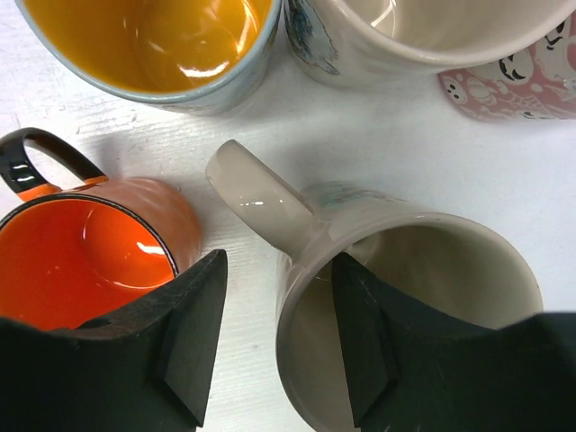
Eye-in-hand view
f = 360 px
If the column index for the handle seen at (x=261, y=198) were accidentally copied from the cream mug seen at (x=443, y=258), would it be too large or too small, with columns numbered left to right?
too large
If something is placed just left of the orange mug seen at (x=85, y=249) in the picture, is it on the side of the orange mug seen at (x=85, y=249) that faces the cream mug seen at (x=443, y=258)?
no
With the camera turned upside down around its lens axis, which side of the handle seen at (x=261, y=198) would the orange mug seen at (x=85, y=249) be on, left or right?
right
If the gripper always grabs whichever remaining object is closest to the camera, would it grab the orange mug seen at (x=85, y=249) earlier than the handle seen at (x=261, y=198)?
no
